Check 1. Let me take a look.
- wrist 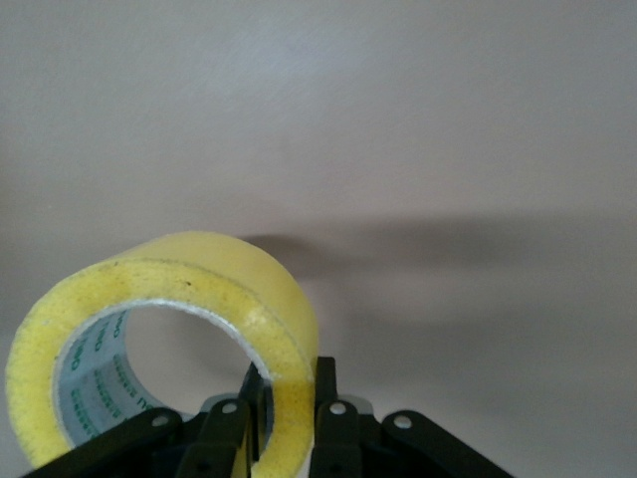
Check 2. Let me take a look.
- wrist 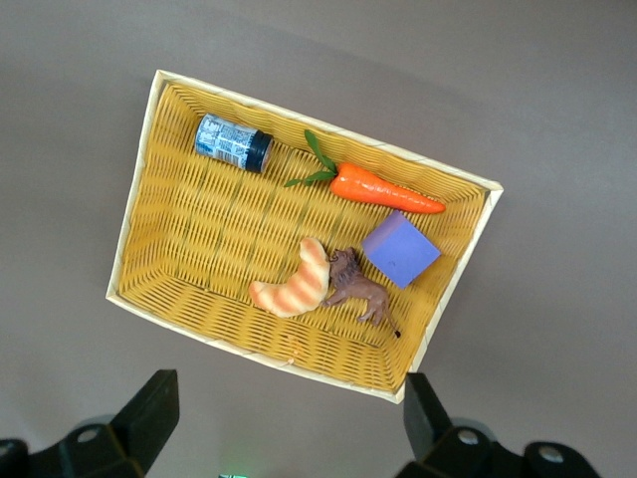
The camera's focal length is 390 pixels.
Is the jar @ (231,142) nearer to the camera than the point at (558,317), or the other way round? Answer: the jar @ (231,142)
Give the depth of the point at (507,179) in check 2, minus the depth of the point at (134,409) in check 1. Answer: 30.2cm
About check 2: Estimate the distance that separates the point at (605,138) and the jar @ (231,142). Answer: around 44.3cm
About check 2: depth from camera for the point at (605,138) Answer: around 45.9cm
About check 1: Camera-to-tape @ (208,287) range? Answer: around 12.7cm
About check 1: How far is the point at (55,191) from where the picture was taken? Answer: around 24.4cm
